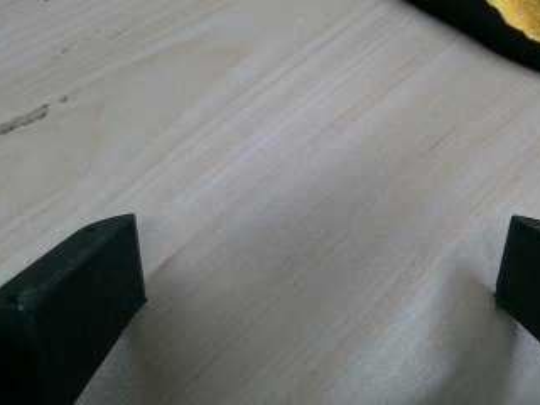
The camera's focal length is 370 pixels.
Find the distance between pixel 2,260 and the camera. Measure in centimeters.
10.7 cm.
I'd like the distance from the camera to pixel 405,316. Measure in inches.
3.7 in.
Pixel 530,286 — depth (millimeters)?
74 mm.
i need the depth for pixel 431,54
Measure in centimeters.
13.7 cm.
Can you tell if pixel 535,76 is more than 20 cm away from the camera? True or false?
False.
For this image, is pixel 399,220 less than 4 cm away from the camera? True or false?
False.
